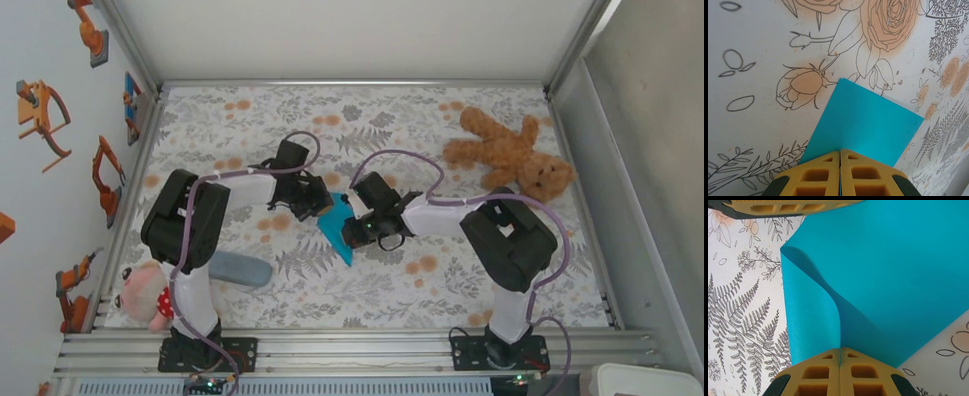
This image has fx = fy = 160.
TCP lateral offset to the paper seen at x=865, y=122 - Right 0.6 in
